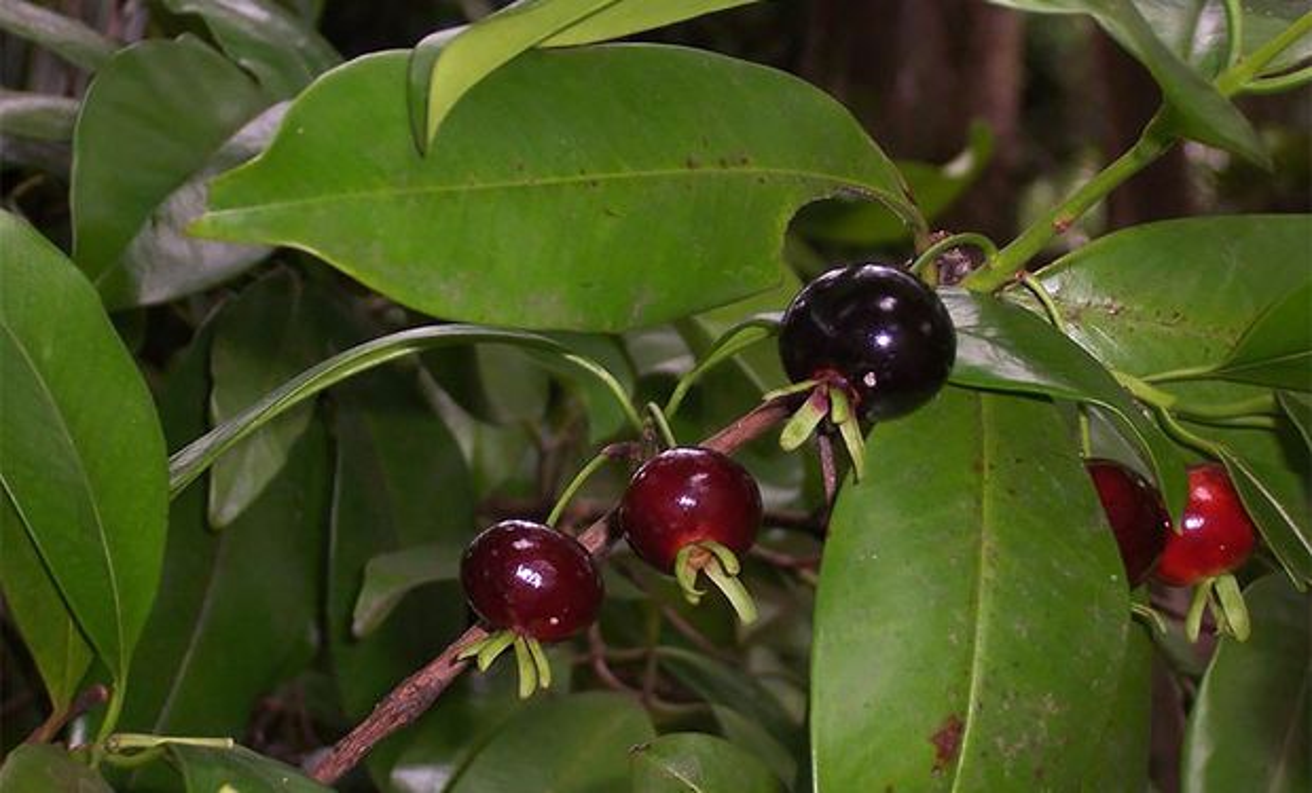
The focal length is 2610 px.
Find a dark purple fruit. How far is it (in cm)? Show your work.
Position in the image: (870, 337)
Edge pixels: (784, 314), (951, 362)
Apparent size = sqrt((951 - 784)**2 + (362 - 314)**2) = 174 px
Actual size ~ 2.0 cm
Distance = focal length * actual size / apparent size = 2610 * 2.0 / 174 = 30.0 cm
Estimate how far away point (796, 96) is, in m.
0.338
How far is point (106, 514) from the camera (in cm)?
33.2
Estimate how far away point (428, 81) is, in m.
0.298
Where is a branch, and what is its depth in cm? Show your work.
Position in the image: (449, 665)
Edge pixels: (314, 775), (784, 398)
Apparent size = sqrt((784 - 314)**2 + (775 - 398)**2) = 603 px
Actual size ~ 7.2 cm
Distance = focal length * actual size / apparent size = 2610 * 7.2 / 603 = 31.2 cm
